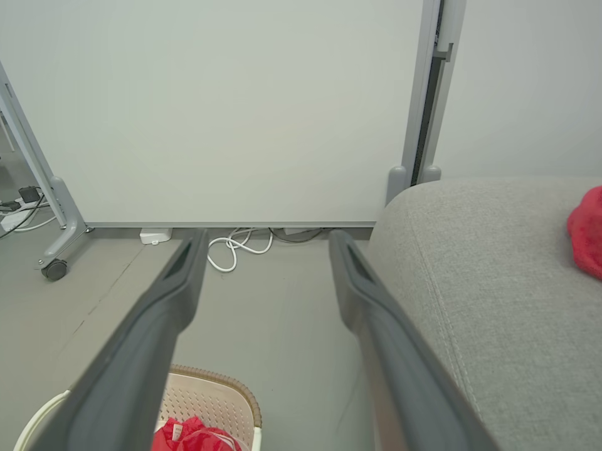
dist the surface at <510, 181> to the surface at <118, 122>?
A: 81.8 centimeters
B: 176.8 centimeters
A: 81.8 centimeters
dist the surface at <179, 377> to the surface at <439, 220>?
A: 24.8 centimeters
B: 69.6 centimeters
C: 41.5 centimeters
C: 41.5 centimeters
dist the surface at <434, 183> to the surface at <73, 319>?
A: 8.8 centimeters
B: 84.0 centimeters
C: 39.6 centimeters
D: 18.7 centimeters
B: 84.0 centimeters
Tell me the distance from the viewpoint to the surface at <118, 122>.
A: 282.4 centimeters
B: 142.7 centimeters
C: 72.1 centimeters
D: 36.4 centimeters
C: 72.1 centimeters
The surface at <73, 319> is further than the surface at <434, 183> by how much?
A: 47.0 centimeters
B: 21.6 centimeters
B: 21.6 centimeters
How far off is the surface at <439, 220> from whoever took this picture?
A: 11.7 centimeters
B: 21.2 centimeters
C: 69.5 centimeters
D: 38.4 centimeters
D: 38.4 centimeters
Assess if the surface at <244, 356> is at a larger distance from the camera than the surface at <510, 181>.
A: No
B: Yes
B: Yes
Estimate how far from the lens the surface at <179, 377> is.
A: 43.3 centimeters
B: 22.7 centimeters
A: 43.3 centimeters
